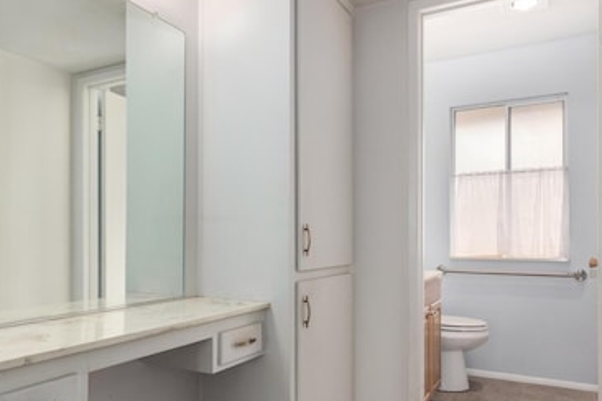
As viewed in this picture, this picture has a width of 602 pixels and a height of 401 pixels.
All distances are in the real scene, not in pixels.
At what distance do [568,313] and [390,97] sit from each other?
216 centimetres

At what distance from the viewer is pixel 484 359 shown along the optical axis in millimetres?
3609

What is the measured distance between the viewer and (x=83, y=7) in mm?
1640

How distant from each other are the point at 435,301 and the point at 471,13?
1.77 meters

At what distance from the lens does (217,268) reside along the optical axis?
1945 millimetres

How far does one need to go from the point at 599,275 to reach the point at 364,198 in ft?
3.43

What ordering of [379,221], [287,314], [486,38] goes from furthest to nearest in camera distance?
[486,38] > [379,221] > [287,314]

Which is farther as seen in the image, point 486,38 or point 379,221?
point 486,38

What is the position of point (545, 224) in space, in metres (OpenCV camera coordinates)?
(1.76, 0.18, 3.51)

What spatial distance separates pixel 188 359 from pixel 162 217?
1.87ft

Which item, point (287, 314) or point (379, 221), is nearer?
point (287, 314)

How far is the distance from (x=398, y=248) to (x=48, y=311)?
1.51 m

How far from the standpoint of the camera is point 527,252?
3.55m

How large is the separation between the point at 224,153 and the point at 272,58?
1.35 ft

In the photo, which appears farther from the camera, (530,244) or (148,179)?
(530,244)

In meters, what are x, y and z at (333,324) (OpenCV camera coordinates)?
(0.14, 0.56, 2.13)

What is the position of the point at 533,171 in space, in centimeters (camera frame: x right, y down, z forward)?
(169, -20, 358)

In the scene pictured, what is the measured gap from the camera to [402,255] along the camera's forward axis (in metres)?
2.29

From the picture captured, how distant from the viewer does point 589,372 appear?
10.8ft

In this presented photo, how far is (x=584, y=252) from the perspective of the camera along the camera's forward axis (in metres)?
3.36

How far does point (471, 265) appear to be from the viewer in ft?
12.2

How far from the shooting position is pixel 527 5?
2.85 metres

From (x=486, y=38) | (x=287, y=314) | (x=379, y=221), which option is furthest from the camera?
(x=486, y=38)
